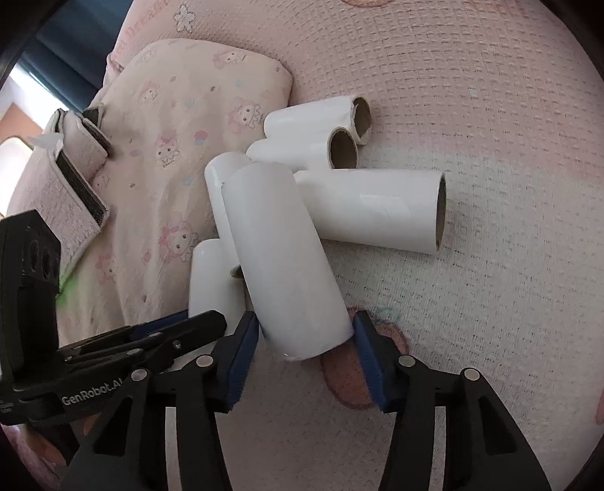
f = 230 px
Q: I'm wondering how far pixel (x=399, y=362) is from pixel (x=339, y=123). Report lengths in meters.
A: 0.162 m
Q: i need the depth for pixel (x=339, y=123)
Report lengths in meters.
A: 0.155 m
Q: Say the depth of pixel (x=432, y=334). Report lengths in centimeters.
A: 11.6 cm
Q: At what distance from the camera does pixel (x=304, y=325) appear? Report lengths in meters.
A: 0.100 m
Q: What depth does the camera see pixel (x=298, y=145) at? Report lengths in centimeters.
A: 15.8 cm
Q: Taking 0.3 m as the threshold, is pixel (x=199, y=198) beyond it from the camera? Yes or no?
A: no
